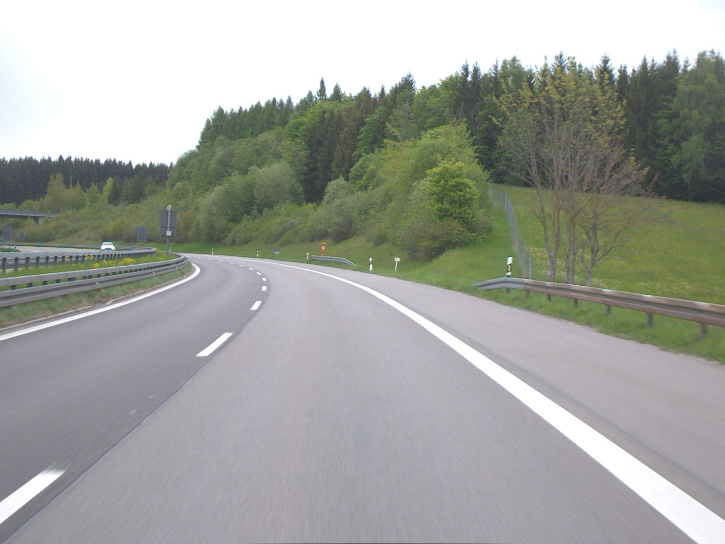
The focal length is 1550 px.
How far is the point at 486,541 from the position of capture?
822 cm

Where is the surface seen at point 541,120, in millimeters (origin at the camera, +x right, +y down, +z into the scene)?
(7143, -6004, 61859)

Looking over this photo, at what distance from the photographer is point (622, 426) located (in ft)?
44.0

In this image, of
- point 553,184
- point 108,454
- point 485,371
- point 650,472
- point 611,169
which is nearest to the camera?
point 650,472

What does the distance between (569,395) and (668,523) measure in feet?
25.2

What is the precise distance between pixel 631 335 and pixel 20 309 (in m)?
12.2

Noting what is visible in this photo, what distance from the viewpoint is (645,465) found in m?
11.0

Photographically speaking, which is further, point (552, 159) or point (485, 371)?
point (552, 159)

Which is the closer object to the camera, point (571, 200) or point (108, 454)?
point (108, 454)

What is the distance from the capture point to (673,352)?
23.5 m

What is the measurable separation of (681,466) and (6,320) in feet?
65.8

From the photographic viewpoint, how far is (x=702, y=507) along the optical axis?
9223mm

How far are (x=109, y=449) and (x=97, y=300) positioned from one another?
2887cm

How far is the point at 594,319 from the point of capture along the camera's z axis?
32.6m

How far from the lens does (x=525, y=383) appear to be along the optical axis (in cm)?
1782

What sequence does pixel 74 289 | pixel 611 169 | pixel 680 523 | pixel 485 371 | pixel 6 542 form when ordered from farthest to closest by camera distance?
pixel 611 169 > pixel 74 289 > pixel 485 371 > pixel 680 523 > pixel 6 542

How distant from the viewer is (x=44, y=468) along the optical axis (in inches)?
433

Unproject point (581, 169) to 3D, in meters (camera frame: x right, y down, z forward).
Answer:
(8.66, -4.01, 61.47)

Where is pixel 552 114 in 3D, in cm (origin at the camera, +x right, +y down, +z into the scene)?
(725, -598, 5936)

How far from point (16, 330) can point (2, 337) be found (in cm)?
221

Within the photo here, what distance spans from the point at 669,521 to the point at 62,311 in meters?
27.4

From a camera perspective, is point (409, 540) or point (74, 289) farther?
point (74, 289)

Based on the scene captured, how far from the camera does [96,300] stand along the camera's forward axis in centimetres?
4020
